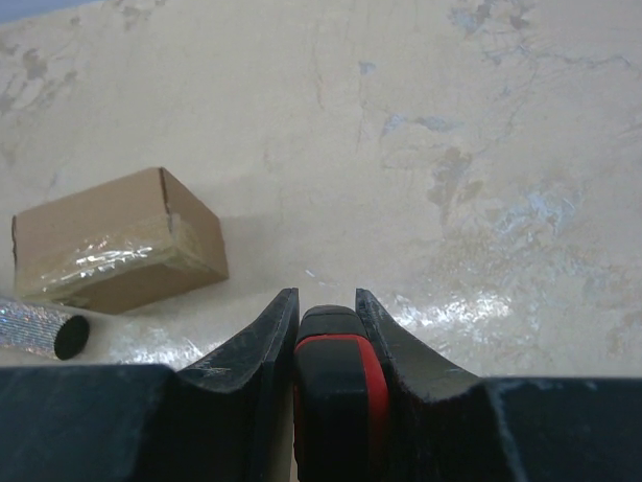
What's the distance to the spot at (207,54) from the camera position?
Answer:
~44.3 cm
What's the depth to the spot at (505,215)?
Answer:
~33.9 cm
Depth of the spot at (112,69) minus depth of the spot at (372,199)?
Answer:
~9.5 cm
is the spot at (510,280) closer than 80 cm to the camera
True or false?
Answer:
true
Give the depth of the spot at (267,209) relative to the camera.
Answer:
~37.4 cm
Would you say the spot at (372,272) lies more than 65 cm from where the camera is? True or false?
Answer:
false
